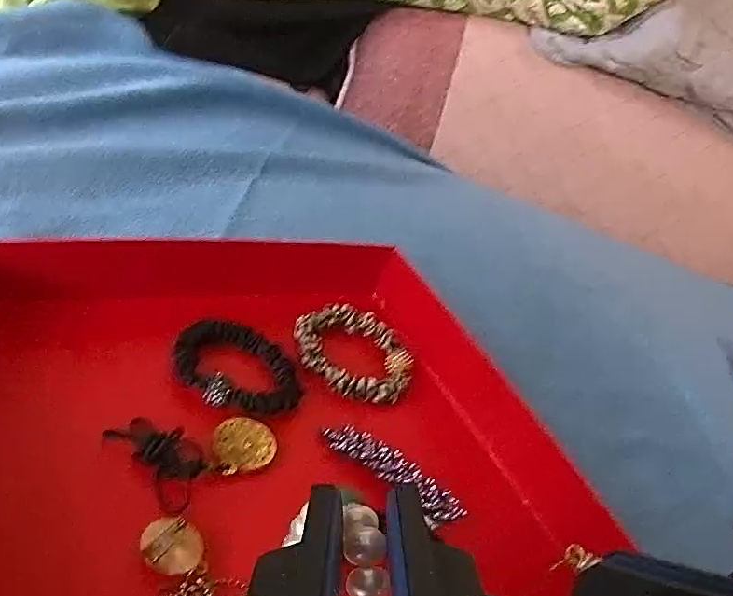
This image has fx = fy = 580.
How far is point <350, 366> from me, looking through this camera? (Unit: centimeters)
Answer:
Point <350, 366> sits about 27.8 cm away.
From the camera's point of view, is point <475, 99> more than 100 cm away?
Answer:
no
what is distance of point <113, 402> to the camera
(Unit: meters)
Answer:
0.206 m, roughly.
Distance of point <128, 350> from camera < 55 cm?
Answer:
yes
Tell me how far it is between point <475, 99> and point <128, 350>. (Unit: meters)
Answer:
Approximately 0.492 m.
